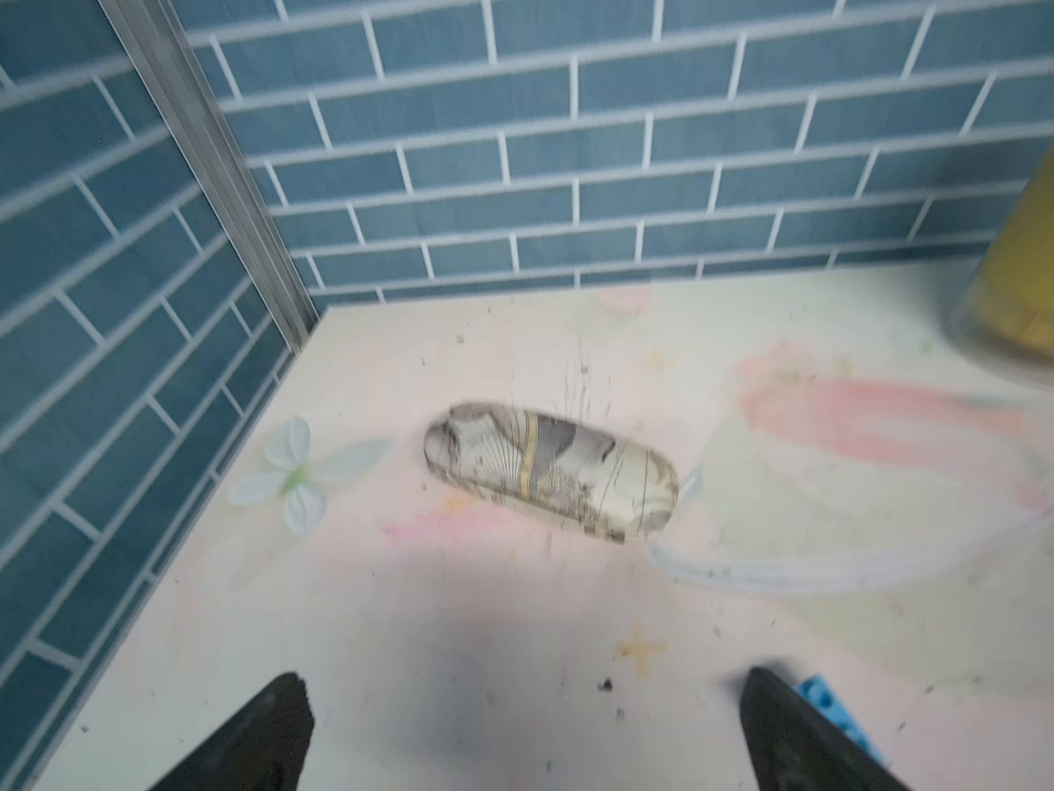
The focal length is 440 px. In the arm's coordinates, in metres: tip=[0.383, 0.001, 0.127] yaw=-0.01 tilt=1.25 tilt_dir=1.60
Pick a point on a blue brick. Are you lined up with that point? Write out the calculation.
Blue brick: at (529, 94)
Going straight down, the gripper lands at: (551, 779)
Error right in the picture ≈ 0.007 m (measured parallel to the ground, though from here the point appears left of the landing spot)
Error up in the picture ≈ 0.411 m
Picture right, in the arm's axes = (cos(yaw), sin(yaw)) = (cos(-0.01), sin(-0.01)) = (1.000, -0.010)
Picture up, in the arm's axes = (-sin(yaw), cos(yaw)) = (0.010, 1.000)
Move = error right × picture right + error up × picture up = 0.007 × (1.000, -0.010) + 0.411 × (0.010, 1.000) = (0.011, 0.411) m
New position = tip + move = (0.383, 0.001) + (0.011, 0.411) = (0.394, 0.412) m
Length of the move = √(0.011² + 0.411²) = 0.411 m
Lined up (within 0.02 m)? 0.411 ≥ 0.02, so no
